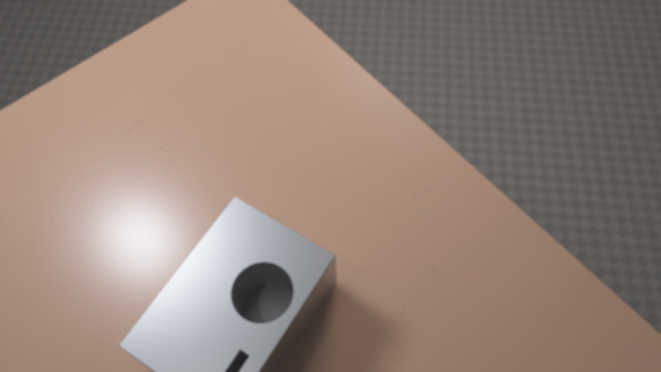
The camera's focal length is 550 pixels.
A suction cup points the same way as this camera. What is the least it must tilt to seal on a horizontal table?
about 27°
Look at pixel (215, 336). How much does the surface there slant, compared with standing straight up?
about 90°
